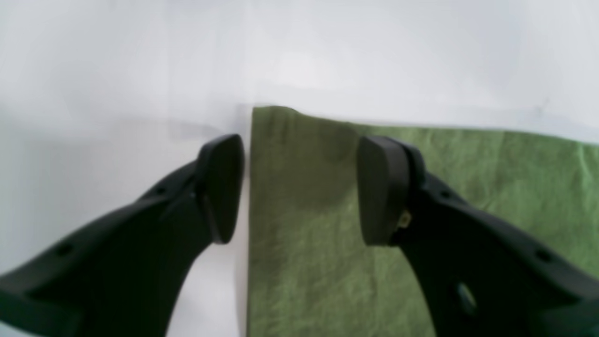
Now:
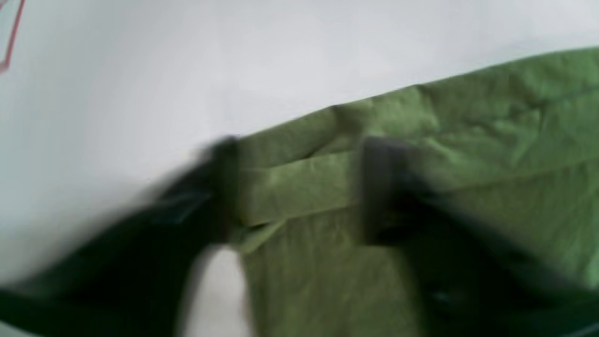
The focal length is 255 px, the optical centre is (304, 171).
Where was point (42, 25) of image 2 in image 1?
out of view
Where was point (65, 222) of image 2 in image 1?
out of view
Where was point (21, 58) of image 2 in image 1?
out of view
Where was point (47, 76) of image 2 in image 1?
out of view
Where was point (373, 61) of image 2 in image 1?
out of view
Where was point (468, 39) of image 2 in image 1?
out of view
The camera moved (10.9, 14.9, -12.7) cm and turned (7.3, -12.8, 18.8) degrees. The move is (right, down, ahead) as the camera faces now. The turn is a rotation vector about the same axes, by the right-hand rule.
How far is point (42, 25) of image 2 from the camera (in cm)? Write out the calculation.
In image 1: out of view, so can't triangulate
Depth by eye ≈ 29.5 cm
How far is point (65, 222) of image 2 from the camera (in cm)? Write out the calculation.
In image 1: out of view, so can't triangulate
Depth by eye ≈ 23.9 cm
